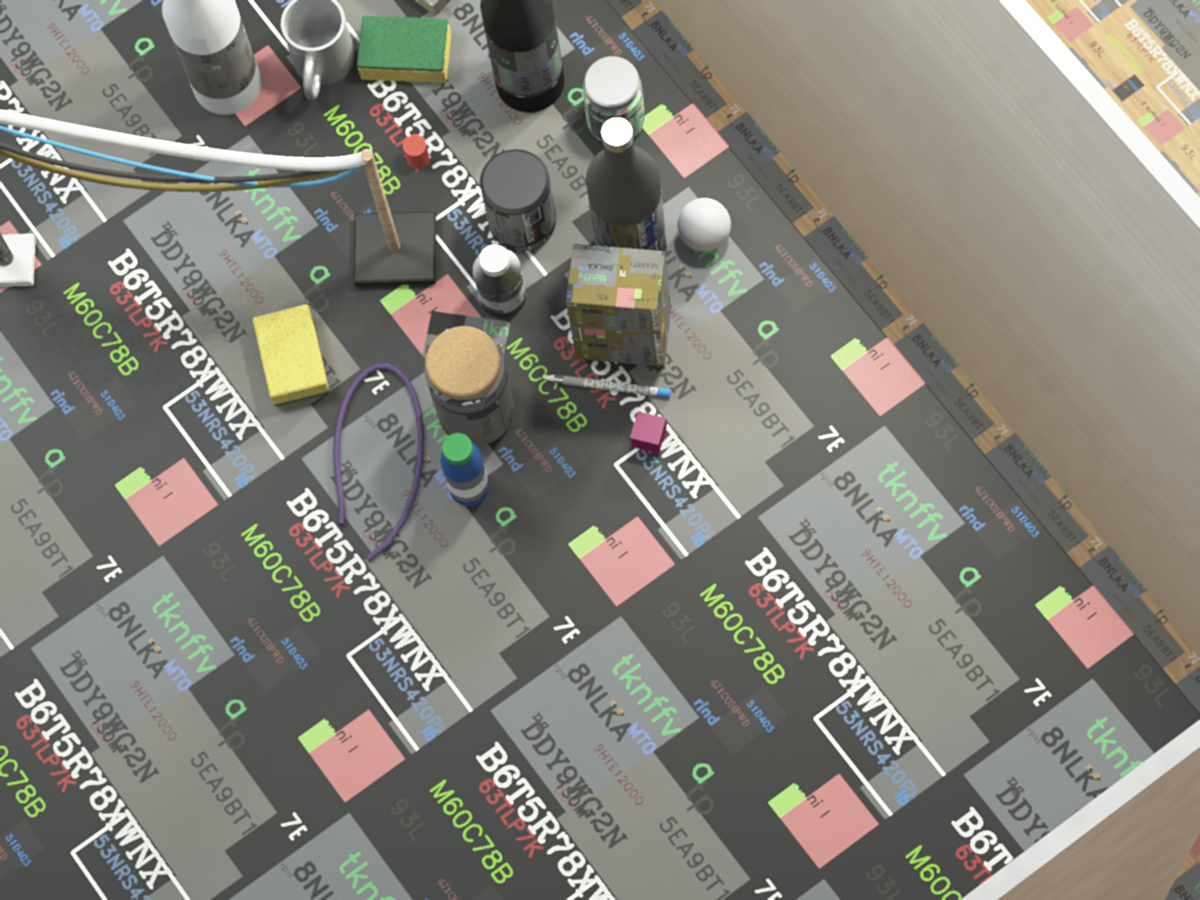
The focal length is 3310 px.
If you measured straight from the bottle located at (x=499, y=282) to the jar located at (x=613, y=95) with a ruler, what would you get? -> about 0.24 meters
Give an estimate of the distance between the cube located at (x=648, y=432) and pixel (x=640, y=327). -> about 0.12 meters
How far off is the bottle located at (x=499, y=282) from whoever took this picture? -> about 3.47 meters
